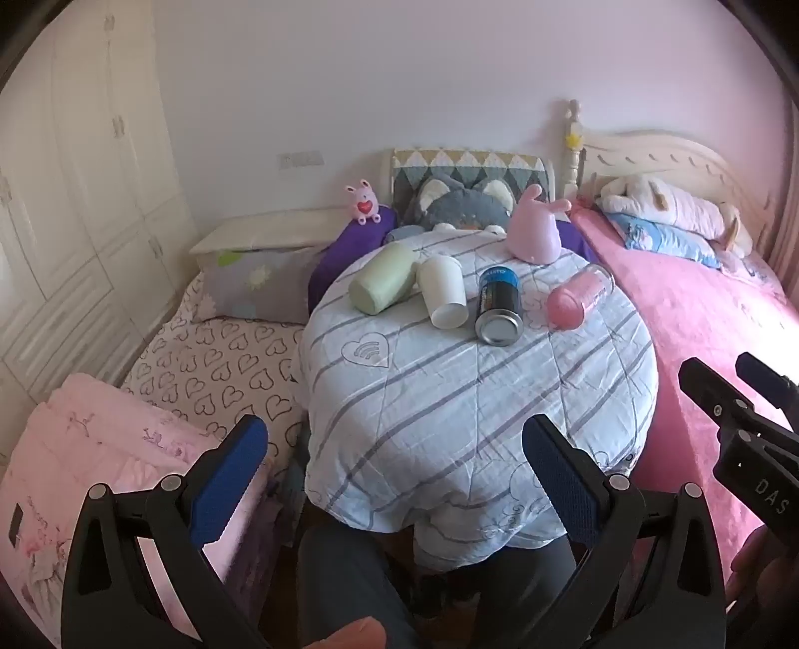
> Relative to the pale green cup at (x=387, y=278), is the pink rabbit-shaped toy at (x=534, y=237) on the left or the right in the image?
right
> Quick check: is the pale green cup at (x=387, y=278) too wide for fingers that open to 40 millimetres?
yes
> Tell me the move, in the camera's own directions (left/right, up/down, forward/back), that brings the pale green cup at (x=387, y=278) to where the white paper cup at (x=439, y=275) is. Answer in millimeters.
right 74 millimetres, up 2 millimetres, back 15 millimetres
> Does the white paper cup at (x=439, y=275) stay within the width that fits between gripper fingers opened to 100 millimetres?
yes
